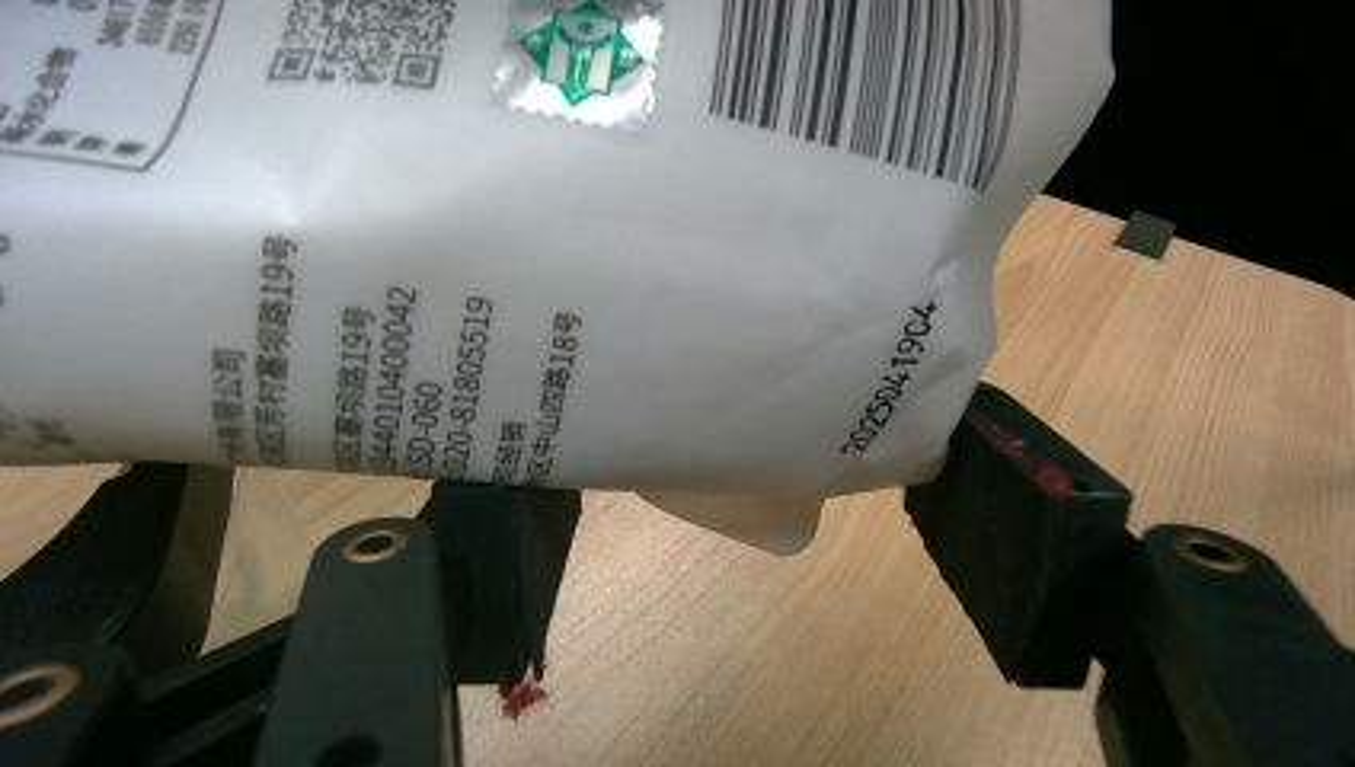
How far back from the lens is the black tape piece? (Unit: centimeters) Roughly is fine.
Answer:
approximately 33 cm
